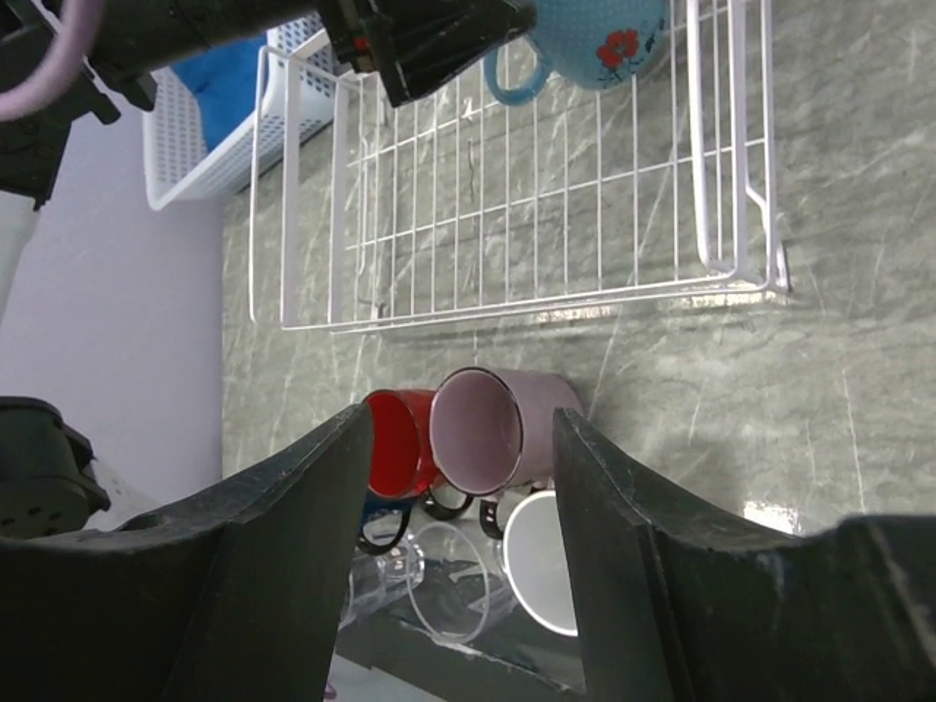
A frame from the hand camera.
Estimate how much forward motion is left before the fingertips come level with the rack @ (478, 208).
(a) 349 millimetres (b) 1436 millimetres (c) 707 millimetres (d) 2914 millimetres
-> (a) 349 millimetres
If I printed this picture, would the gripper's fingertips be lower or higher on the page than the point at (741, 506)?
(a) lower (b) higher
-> (b) higher
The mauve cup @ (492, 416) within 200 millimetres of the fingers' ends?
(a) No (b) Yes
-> (a) No
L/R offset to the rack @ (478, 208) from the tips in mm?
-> right by 2 millimetres
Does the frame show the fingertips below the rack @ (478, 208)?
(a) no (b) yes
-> (b) yes
